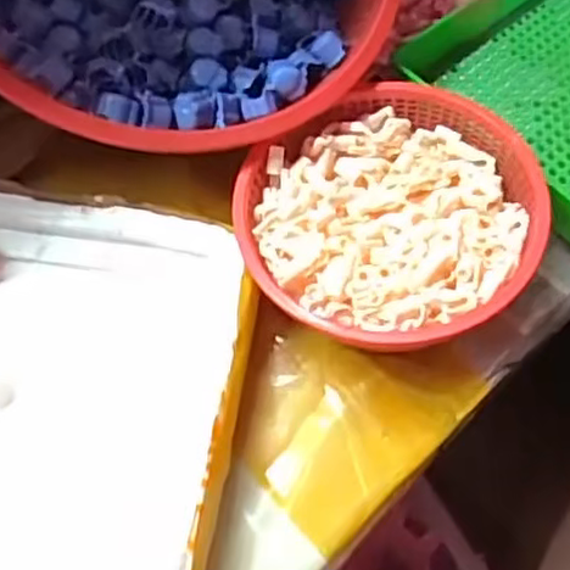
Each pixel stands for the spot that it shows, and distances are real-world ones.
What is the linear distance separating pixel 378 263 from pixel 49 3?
0.188m

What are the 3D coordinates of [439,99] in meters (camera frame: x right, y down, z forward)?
(0.075, -0.090, 0.372)

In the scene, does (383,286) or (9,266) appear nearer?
(383,286)

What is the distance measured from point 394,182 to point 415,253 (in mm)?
50

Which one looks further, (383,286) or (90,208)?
(90,208)

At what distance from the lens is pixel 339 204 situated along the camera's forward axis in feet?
1.170

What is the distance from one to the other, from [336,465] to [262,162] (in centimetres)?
13.7

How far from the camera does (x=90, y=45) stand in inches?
14.33

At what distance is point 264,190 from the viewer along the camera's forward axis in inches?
14.45

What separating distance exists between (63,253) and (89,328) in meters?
0.037

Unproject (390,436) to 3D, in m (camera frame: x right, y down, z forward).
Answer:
(0.045, 0.064, 0.340)

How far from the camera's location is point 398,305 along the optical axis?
32.4 centimetres

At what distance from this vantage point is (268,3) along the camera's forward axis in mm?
392

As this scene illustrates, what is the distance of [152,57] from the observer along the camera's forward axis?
0.377m

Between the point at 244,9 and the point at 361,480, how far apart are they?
0.234 m

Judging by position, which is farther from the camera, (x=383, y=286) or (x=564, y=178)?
(x=564, y=178)

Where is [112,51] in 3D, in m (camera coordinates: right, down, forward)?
(-0.077, -0.106, 0.365)

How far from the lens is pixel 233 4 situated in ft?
1.288

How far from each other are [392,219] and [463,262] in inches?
1.58

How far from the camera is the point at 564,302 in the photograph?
14.28 inches

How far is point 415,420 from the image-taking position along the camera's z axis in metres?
0.344
